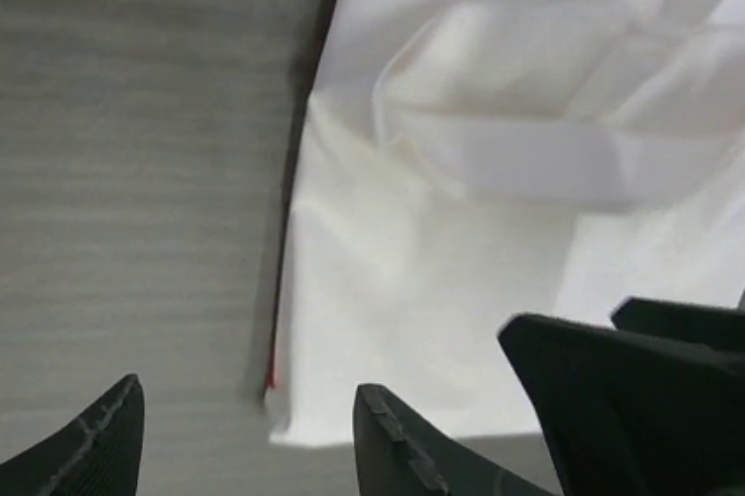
Q1. Compared with the jaws, is the white fabric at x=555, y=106 on the left or the right?
A1. right

Q2. how far ahead of the gripper tips is the white fabric along its axis
In millimeters, please. Number only.
A2. 157

